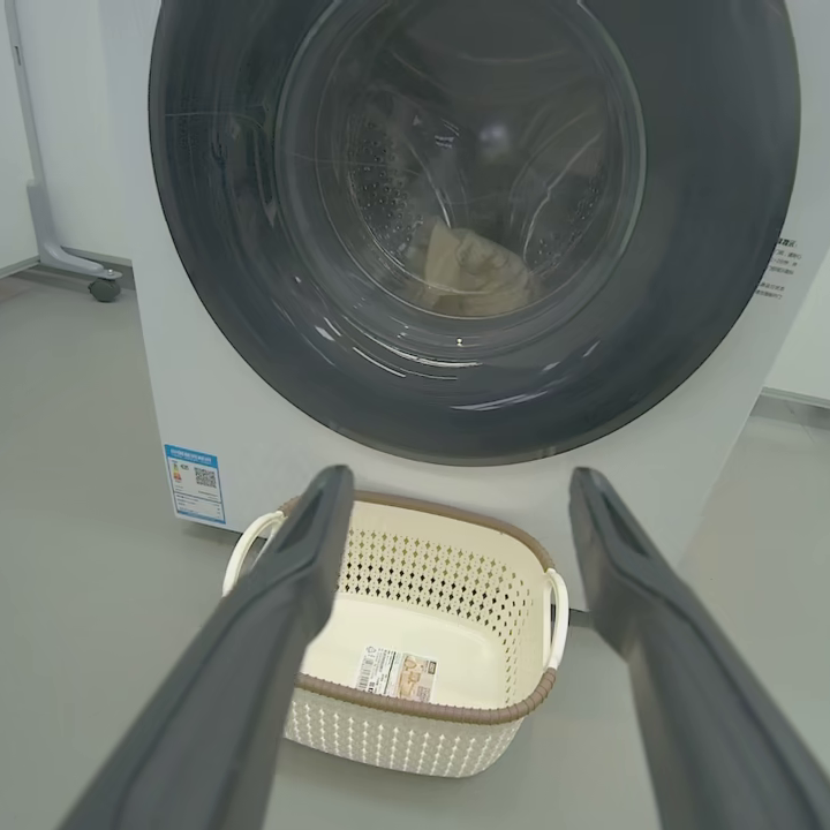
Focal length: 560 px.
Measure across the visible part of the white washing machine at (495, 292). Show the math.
Physical size ≈ 57.7 cm
Opposite edges: (137, 292), (804, 292)
Apparent size = 804 − 137 = 667 px
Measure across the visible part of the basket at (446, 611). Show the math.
Physical size ≈ 23.7 cm
Opposite edges: (397, 770), (477, 515)
Apparent size = √((477 − 397)² + (770 − 515)²) = 267 px
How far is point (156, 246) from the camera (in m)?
0.503
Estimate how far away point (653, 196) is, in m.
0.410
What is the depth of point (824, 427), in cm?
122.1
